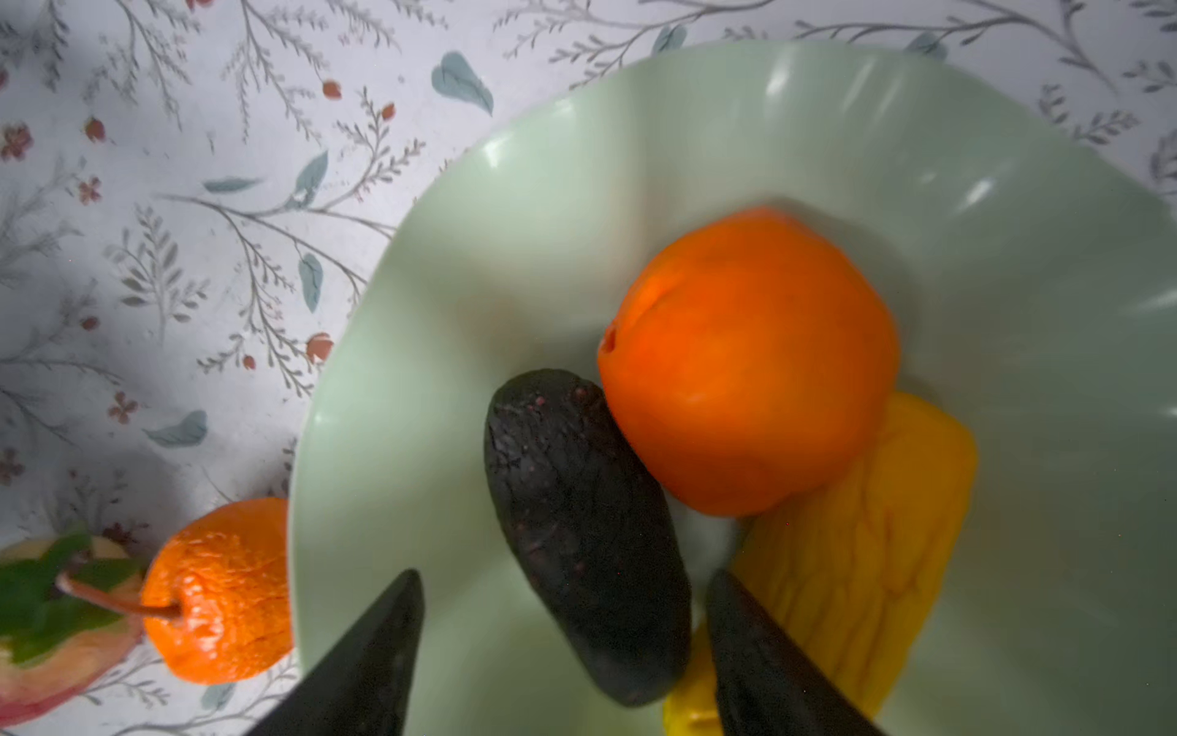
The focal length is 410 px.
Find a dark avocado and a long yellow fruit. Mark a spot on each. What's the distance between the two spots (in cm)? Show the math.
Dark avocado: at (582, 512), depth ~ 10.4 cm
Long yellow fruit: at (840, 560), depth ~ 10.6 cm
Gap across the image ~ 6.8 cm
Depth gap = 10.6 - 10.4 = 0.2 cm
Total distance = sqrt(gap across the image**2 + depth gap**2) = sqrt(6.8**2 + 0.2**2) = 6.8 cm
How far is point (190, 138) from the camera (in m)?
0.18
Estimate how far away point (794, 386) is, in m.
0.09
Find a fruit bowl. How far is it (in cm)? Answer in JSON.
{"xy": [1011, 246], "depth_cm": 10.4}
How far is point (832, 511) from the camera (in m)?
0.11
